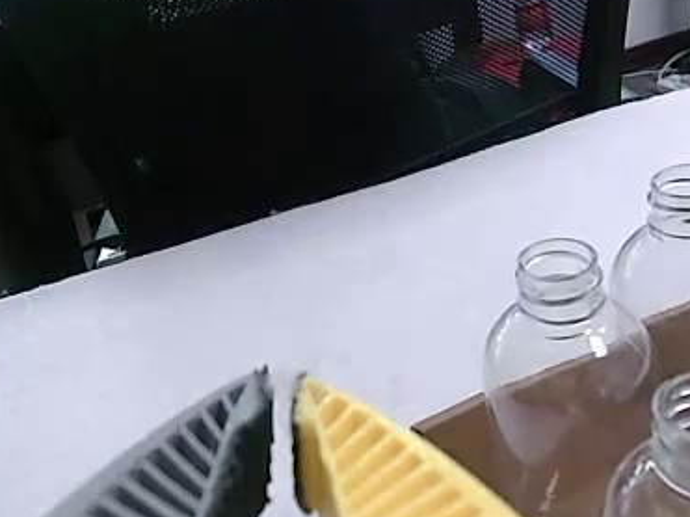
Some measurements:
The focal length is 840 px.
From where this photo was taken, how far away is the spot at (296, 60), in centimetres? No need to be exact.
69 centimetres.
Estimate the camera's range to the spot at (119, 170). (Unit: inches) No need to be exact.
29 inches.
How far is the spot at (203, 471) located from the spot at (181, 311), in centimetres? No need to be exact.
37 centimetres.
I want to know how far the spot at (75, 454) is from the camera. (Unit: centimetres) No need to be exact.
38 centimetres.
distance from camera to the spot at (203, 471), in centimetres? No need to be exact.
10 centimetres.
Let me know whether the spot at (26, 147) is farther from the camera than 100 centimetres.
Yes.
